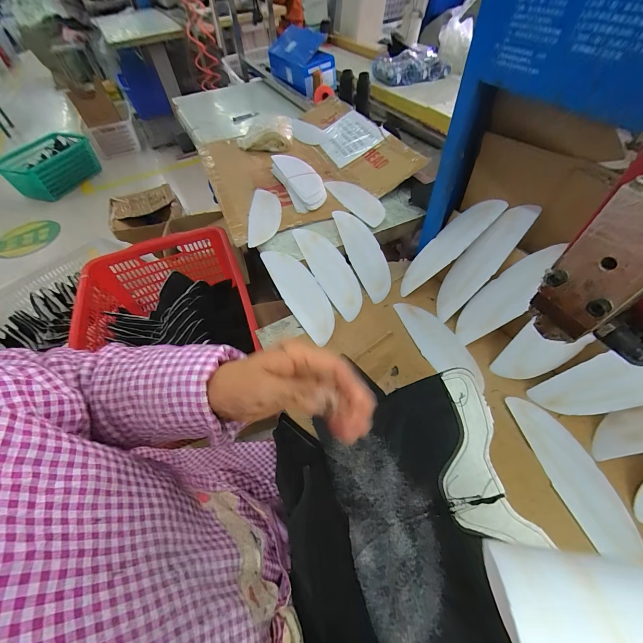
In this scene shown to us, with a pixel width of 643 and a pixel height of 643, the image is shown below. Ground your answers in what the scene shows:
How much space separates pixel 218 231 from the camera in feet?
3.11

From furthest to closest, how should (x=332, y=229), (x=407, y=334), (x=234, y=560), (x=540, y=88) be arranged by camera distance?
(x=332, y=229) > (x=407, y=334) > (x=540, y=88) > (x=234, y=560)

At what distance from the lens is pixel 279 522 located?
0.41 meters

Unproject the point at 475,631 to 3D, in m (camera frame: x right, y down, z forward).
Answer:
(0.145, 0.291, 0.283)

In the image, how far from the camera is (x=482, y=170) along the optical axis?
50.3cm

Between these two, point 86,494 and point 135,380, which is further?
point 135,380

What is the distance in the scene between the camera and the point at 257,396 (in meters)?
0.22

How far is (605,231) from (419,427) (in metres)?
0.27

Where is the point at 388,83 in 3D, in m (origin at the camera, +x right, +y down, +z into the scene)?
(0.217, -0.774, 0.978)

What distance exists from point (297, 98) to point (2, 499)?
4.530 feet

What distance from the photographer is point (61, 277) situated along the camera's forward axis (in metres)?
1.13

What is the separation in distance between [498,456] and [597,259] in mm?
353

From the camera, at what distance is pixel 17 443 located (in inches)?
7.05

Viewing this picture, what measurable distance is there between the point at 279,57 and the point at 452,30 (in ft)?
2.09

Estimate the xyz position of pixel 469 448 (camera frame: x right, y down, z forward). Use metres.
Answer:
(0.158, 0.136, 0.322)

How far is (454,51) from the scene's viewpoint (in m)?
0.95

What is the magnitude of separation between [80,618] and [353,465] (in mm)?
269

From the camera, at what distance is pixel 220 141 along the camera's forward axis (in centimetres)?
98.8

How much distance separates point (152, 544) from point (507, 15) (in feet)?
1.96

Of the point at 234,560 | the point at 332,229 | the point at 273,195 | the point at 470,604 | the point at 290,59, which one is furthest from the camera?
the point at 290,59

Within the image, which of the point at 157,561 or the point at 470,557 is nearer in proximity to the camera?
the point at 157,561

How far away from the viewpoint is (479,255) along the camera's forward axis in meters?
0.52

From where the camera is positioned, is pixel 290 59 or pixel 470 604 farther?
pixel 290 59
